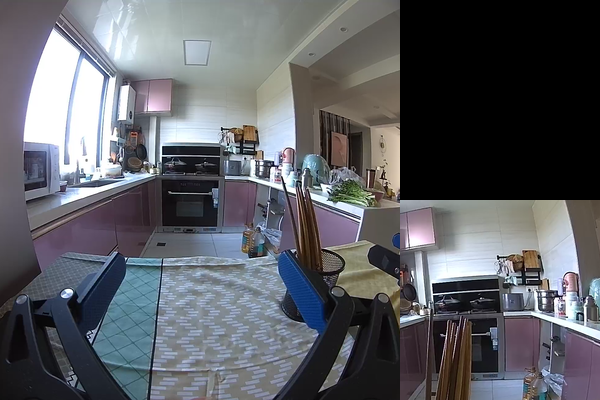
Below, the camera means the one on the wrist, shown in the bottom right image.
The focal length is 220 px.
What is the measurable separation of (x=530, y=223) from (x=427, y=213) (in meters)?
1.441

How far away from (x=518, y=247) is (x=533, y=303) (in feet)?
2.619

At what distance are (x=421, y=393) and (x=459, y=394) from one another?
7.056ft

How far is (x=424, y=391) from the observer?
2.060 metres

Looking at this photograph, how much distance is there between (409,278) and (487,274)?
109.8cm

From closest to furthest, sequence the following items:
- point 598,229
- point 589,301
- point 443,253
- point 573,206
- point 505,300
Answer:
1. point 589,301
2. point 573,206
3. point 598,229
4. point 505,300
5. point 443,253

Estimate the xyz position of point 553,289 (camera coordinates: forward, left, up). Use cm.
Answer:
(263.4, -66.4, 14.8)

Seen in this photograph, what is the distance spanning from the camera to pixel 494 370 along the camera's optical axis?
2.470 meters

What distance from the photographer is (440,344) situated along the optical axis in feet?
7.897

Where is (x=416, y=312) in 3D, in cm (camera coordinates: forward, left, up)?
(270.0, 108.9, -15.4)

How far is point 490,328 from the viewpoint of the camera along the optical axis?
246.2 cm

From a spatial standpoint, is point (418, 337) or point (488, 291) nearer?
point (418, 337)

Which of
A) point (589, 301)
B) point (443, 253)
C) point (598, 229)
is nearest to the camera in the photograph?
point (589, 301)

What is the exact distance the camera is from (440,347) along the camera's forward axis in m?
2.408

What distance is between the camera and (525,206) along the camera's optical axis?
3.011 meters

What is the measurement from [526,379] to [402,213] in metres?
2.604

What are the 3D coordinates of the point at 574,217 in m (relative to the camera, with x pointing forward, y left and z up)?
(1.843, -0.723, 0.778)

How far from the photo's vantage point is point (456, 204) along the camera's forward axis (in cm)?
276.5

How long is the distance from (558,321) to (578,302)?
22.8 centimetres

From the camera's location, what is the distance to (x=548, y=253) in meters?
2.668

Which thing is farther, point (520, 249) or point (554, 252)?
point (520, 249)

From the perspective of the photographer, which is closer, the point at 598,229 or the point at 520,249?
the point at 598,229

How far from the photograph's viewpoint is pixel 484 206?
9.698 ft
